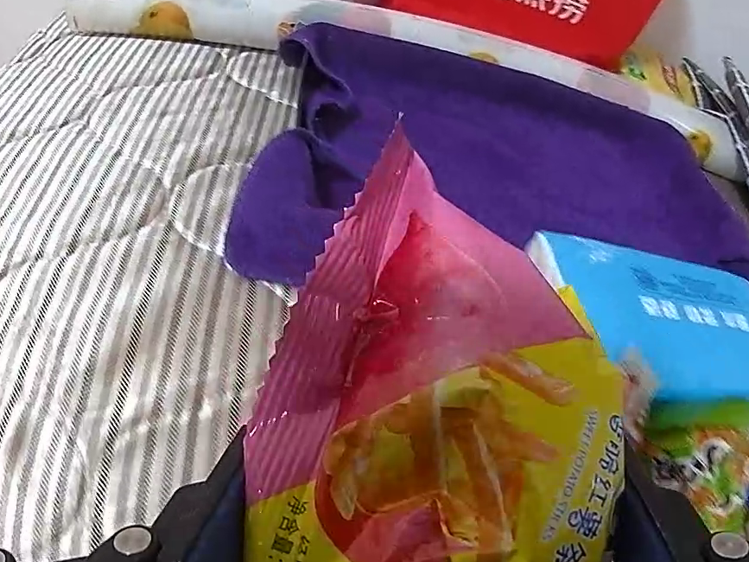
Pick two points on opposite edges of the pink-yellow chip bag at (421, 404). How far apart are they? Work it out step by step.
True size ≈ 6.4 cm
Opposite edges: (269, 367), (621, 453)
Apparent size = √((621 − 269)² + (453 − 367)²) = 362 px
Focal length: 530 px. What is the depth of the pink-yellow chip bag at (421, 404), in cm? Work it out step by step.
Distance from the camera = focal length × true size / apparent size = 530 × 6.4 / 362 = 9.4 cm
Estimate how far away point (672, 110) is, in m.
0.457
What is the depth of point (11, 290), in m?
0.185
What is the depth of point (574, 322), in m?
0.098
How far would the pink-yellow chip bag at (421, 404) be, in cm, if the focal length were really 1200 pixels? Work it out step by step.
Distance from the camera = focal length × true size / apparent size = 1200 × 6.4 / 362 = 21.2 cm
